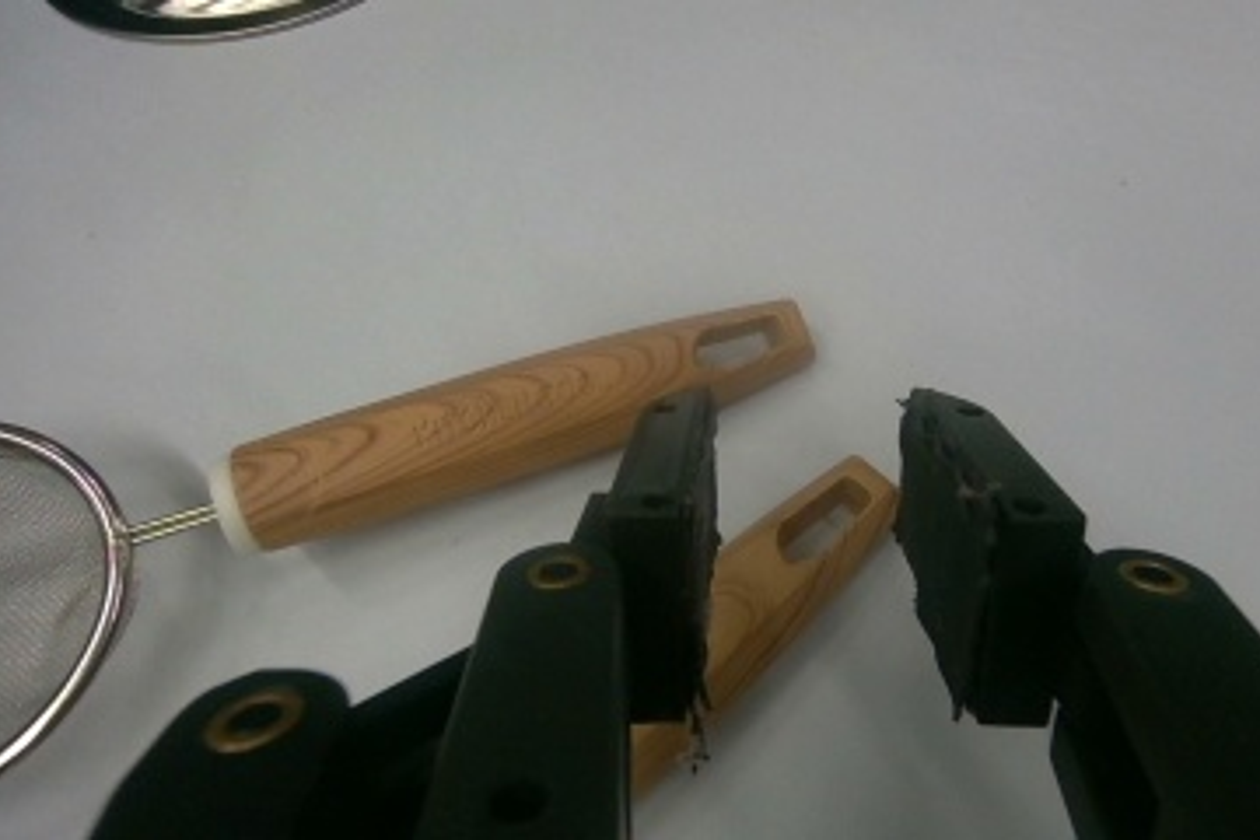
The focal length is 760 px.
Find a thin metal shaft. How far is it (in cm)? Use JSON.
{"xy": [197, 516], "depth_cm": 13.9}
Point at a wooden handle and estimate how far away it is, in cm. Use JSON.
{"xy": [491, 428], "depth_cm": 14.8}
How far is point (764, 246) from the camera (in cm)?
20.1
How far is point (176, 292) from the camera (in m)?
0.20
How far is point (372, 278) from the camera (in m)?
0.20
